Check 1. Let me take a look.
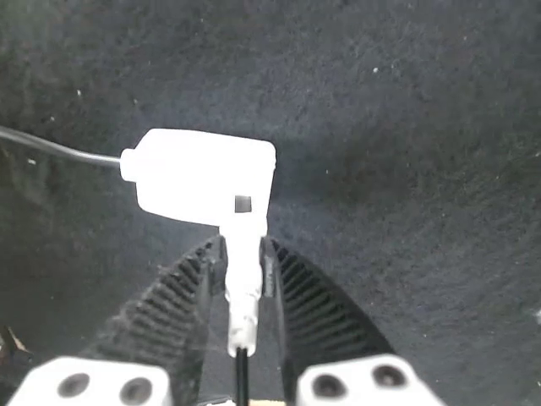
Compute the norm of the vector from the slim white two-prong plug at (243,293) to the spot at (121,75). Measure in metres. 0.084 metres
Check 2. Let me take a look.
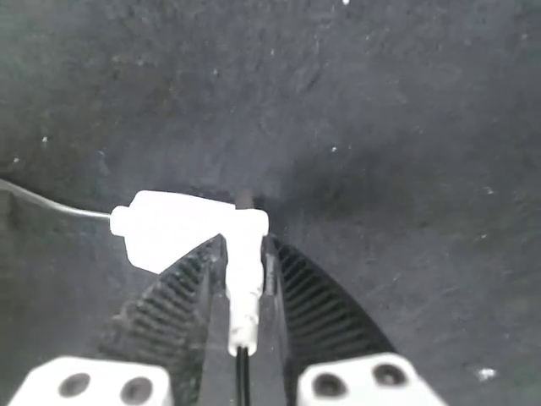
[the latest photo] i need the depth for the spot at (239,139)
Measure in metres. 0.132 metres
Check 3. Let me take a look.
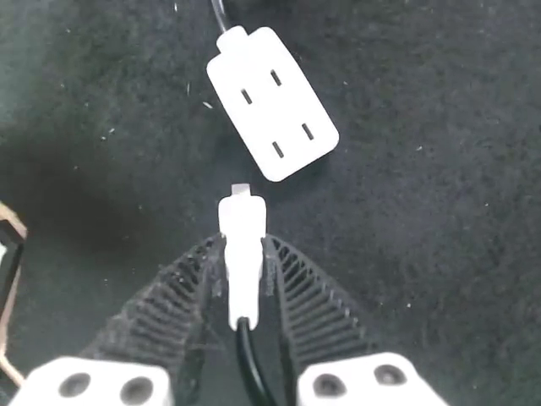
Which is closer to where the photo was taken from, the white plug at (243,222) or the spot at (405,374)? the spot at (405,374)
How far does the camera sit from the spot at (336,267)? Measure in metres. 0.159 metres
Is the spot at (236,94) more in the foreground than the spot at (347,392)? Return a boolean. false
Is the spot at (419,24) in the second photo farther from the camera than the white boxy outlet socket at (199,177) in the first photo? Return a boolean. false
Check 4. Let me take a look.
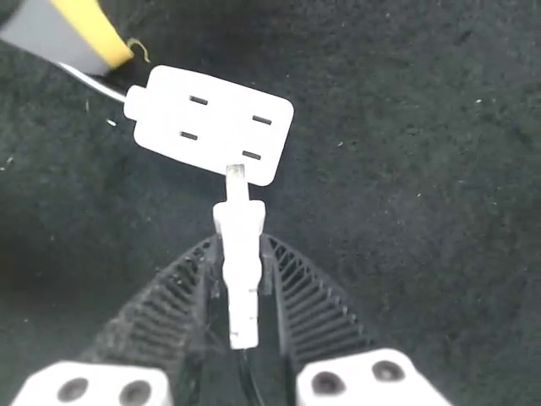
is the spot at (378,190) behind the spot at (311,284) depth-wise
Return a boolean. true
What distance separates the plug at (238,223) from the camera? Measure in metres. 0.121 metres
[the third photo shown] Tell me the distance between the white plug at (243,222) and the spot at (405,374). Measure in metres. 0.066 metres
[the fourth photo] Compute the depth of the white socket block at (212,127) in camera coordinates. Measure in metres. 0.128 metres
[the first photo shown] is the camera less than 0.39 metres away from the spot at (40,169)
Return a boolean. true
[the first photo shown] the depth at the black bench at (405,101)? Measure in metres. 0.132 metres
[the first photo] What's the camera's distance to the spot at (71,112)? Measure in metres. 0.142 metres
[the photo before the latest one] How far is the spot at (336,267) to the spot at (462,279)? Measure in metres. 0.053 metres
